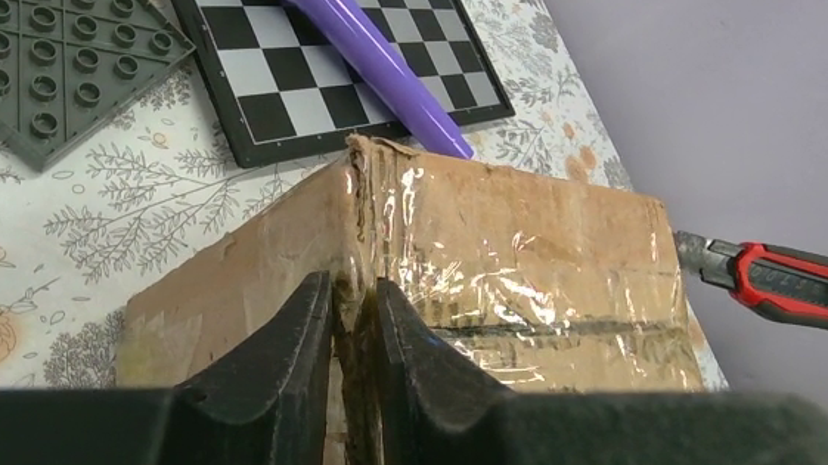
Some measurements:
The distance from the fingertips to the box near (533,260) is 7 cm.
